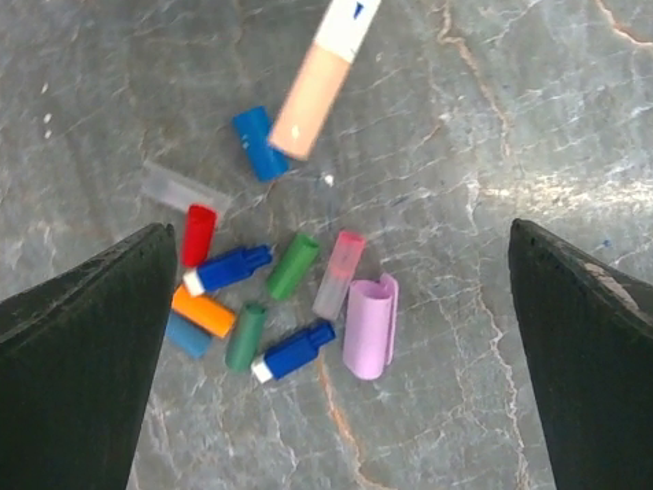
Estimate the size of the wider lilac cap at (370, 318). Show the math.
True size ≈ 4.2 cm
Edge pixels: (365, 379), (374, 282)
Size in pixels = √((374 − 365)² + (379 − 282)²) = 97 px
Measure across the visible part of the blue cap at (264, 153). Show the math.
True size ≈ 3.0 cm
Edge pixels: (247, 112), (275, 178)
Size in pixels = √((275 − 247)² + (178 − 112)²) = 72 px
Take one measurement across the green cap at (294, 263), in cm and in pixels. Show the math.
True size ≈ 3.3 cm
Edge pixels: (273, 298), (311, 237)
Size in pixels = √((311 − 273)² + (298 − 237)²) = 72 px
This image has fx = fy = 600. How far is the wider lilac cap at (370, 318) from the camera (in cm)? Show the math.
Distance = focal length × true size ÷ size in pixels = 600 × 4.2 ÷ 97 = 26.0 cm
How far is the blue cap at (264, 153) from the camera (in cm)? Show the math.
Distance = focal length × true size ÷ size in pixels = 600 × 3.0 ÷ 72 = 25.0 cm
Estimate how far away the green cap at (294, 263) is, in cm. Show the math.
Distance = focal length × true size ÷ size in pixels = 600 × 3.3 ÷ 72 = 27.5 cm
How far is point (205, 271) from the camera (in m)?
0.27
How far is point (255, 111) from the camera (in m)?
0.25
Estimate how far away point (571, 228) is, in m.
0.27
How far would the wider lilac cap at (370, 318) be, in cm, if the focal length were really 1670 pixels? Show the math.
Distance = focal length × true size ÷ size in pixels = 1670 × 4.2 ÷ 97 = 72.3 cm
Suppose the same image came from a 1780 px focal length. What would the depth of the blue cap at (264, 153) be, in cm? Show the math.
Distance = focal length × true size ÷ size in pixels = 1780 × 3.0 ÷ 72 = 74.2 cm
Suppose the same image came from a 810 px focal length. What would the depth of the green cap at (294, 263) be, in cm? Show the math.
Distance = focal length × true size ÷ size in pixels = 810 × 3.3 ÷ 72 = 37.1 cm
